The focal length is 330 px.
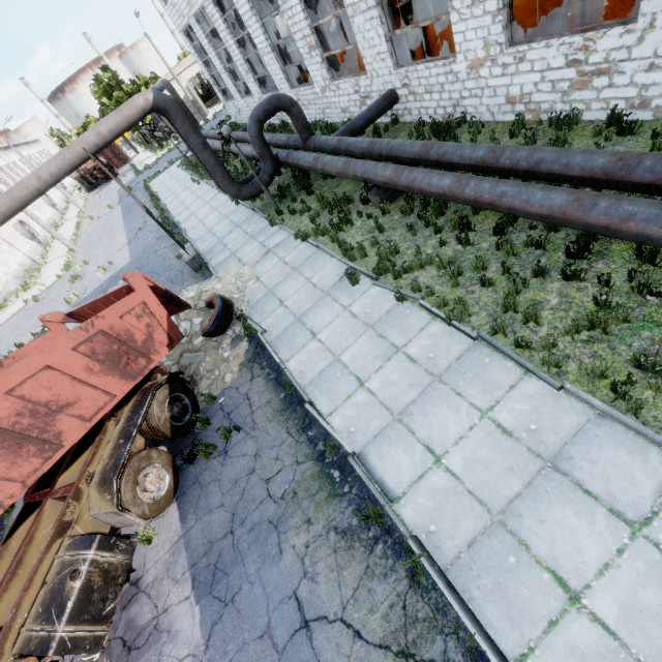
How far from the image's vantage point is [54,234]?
27094 mm

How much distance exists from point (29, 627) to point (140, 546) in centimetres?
192

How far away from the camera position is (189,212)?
19.2 m

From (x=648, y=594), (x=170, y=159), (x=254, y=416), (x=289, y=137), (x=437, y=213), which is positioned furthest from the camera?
(x=170, y=159)

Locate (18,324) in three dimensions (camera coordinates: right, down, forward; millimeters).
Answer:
(-20605, -443, 21797)

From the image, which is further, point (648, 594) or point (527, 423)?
point (527, 423)

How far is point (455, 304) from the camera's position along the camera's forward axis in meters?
6.29

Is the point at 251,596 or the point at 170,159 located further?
the point at 170,159

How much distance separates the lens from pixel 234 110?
28.2 m

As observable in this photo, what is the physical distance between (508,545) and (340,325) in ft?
16.5

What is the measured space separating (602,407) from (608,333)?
4.32ft

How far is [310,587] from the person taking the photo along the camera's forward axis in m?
4.76

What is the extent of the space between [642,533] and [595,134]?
834cm

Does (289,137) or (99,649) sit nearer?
(99,649)

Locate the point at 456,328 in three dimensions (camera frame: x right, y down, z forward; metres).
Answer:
(2.37, -0.05, 6.24)

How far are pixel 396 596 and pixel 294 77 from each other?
23233mm

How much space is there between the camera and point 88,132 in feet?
33.2

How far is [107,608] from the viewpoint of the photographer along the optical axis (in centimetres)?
502

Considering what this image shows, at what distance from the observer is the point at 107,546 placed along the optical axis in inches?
207

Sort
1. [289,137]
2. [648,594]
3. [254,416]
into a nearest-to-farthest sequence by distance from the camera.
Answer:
[648,594], [254,416], [289,137]

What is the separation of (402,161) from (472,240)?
139 inches

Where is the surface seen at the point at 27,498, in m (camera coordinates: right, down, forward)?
(-5.77, 3.17, 6.29)

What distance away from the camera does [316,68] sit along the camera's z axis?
605 inches
